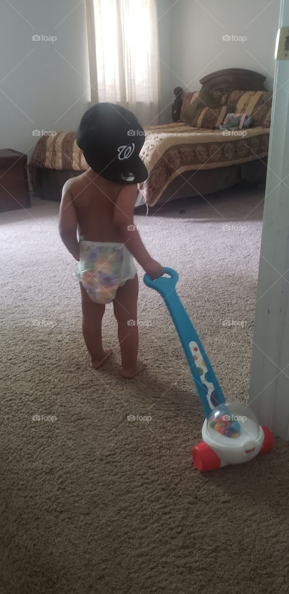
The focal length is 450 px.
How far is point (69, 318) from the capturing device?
1.76m

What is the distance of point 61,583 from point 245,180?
3.39 metres

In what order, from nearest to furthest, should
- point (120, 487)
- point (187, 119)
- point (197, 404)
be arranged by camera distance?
point (120, 487) → point (197, 404) → point (187, 119)

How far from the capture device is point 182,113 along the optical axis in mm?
4665

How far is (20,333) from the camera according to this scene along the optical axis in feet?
5.42

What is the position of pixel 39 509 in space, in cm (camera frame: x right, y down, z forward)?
(-21, 43, 93)

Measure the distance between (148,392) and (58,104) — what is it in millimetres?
3711

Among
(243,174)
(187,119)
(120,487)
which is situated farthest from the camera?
(187,119)

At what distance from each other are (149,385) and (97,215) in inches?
20.4

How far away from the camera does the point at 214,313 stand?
1.75 metres

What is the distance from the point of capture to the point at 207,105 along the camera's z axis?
173 inches

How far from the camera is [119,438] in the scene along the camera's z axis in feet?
3.69

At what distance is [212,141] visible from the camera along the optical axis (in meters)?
3.30

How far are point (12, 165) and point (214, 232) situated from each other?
1757 millimetres

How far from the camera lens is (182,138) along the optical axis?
318 centimetres

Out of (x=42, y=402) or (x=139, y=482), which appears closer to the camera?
(x=139, y=482)

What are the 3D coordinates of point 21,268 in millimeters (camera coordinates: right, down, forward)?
(-631, -148, 2317)

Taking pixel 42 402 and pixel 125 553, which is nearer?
pixel 125 553

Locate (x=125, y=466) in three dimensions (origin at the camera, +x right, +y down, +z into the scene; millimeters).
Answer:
(-43, 388, 1033)

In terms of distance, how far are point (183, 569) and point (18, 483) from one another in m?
0.40

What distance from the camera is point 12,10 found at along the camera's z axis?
372 centimetres

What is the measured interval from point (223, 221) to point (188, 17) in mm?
3021

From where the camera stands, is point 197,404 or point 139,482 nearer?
point 139,482
